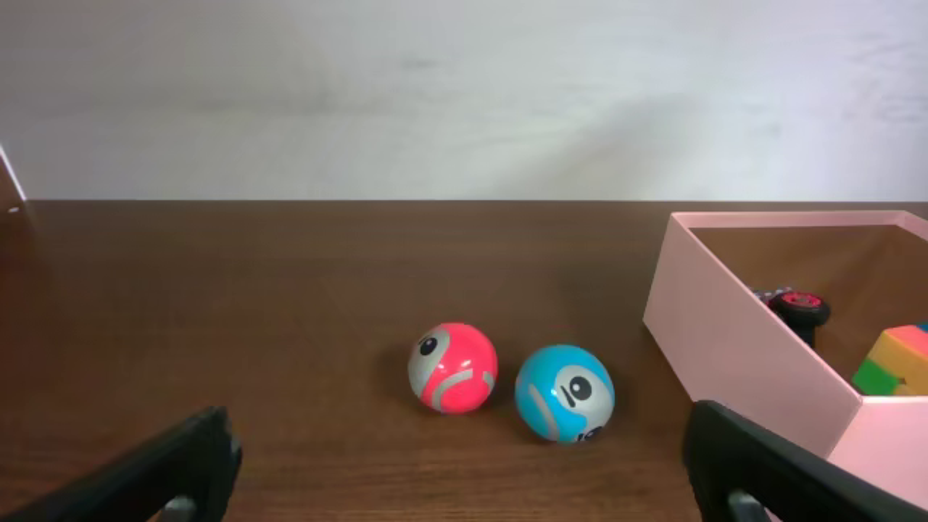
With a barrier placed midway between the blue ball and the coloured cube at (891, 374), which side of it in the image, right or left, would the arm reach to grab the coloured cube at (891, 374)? right
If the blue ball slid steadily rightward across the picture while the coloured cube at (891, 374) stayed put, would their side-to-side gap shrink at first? yes
